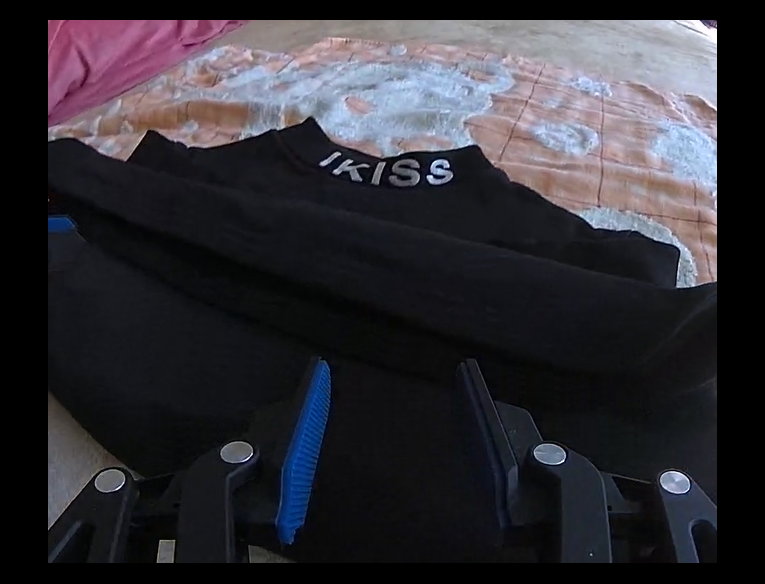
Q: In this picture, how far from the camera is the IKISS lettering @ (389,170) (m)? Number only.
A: 0.276
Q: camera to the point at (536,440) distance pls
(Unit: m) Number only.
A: 0.080
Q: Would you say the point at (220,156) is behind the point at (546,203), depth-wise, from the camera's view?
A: Yes
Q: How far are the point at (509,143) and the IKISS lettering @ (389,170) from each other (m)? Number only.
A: 0.118
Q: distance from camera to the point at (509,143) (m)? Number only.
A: 0.326
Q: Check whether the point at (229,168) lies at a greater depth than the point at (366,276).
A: Yes
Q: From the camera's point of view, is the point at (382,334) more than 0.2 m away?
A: No
